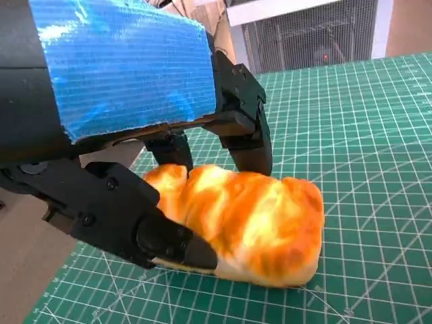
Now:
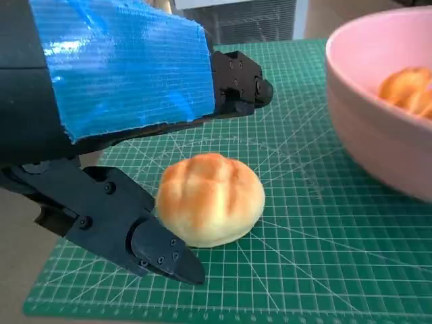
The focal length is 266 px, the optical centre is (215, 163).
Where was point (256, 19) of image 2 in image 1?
[326, 28]
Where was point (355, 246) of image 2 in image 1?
out of view
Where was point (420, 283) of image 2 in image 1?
out of view
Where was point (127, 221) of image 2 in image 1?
on the gripper
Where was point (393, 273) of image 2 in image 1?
out of view
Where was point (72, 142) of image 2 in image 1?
on the gripper
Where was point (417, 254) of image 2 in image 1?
out of view
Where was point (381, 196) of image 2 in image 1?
out of view
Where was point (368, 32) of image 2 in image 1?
out of view
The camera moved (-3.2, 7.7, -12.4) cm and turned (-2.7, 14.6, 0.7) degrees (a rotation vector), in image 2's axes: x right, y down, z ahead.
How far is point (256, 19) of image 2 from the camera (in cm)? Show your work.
Match in image 1: (326, 28)
Lens distortion: small
Without the rotation = (326, 28) rotated by (2.7, -14.6, -0.7) degrees = (253, 21)
Disparity in x = 253 - 256 = -3 px, too small to triangulate
Depth by eye ≈ 124.3 cm
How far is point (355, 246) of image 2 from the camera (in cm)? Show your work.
Match in image 1: out of view, so can't triangulate
Depth by eye ≈ 18.3 cm
